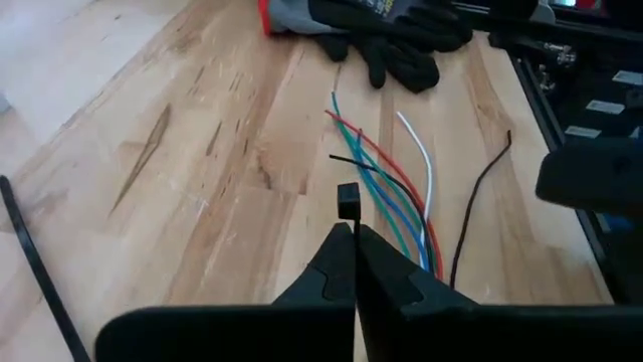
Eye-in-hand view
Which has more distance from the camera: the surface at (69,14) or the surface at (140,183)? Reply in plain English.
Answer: The surface at (69,14) is the more distant one.
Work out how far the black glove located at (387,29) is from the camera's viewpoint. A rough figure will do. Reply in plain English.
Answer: That's 327mm.
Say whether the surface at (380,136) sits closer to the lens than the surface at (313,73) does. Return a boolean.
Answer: True
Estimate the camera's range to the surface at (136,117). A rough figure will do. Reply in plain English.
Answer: Its depth is about 242mm.
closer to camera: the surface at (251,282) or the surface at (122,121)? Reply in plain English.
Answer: The surface at (251,282) is in front.
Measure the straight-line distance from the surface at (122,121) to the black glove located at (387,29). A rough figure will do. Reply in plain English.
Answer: Roughly 255mm in a straight line.
